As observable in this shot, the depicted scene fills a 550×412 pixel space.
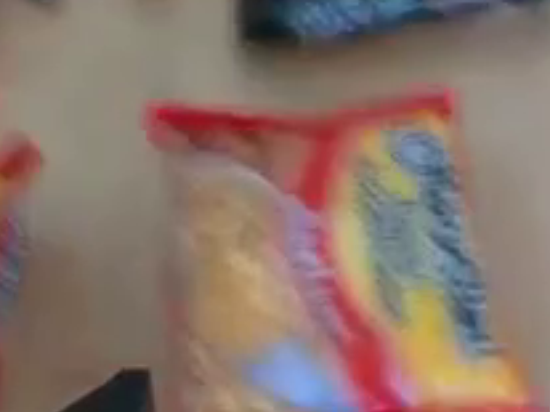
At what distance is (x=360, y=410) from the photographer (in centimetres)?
25.9

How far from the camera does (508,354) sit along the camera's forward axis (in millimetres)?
268

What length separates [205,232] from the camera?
0.955 ft

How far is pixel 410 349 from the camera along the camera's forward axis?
0.267 meters

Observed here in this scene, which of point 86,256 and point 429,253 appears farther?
point 86,256

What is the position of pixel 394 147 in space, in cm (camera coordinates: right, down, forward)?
(4.3, -2.1, 31.4)

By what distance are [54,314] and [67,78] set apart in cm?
12.5

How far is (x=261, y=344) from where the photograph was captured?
26.6 centimetres

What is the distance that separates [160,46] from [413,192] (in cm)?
15.8

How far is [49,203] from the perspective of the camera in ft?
1.166

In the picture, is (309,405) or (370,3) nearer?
(309,405)

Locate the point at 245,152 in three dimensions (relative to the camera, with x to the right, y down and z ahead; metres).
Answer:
(-0.010, -0.019, 0.312)

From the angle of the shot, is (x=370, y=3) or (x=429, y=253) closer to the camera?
(x=429, y=253)

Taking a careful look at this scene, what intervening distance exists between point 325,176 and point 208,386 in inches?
3.40

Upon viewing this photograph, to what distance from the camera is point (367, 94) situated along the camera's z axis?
370mm

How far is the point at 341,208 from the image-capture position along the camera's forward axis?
0.295m

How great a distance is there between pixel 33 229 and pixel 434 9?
19.2cm

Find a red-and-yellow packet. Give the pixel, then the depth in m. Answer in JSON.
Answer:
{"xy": [338, 269], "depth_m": 0.281}
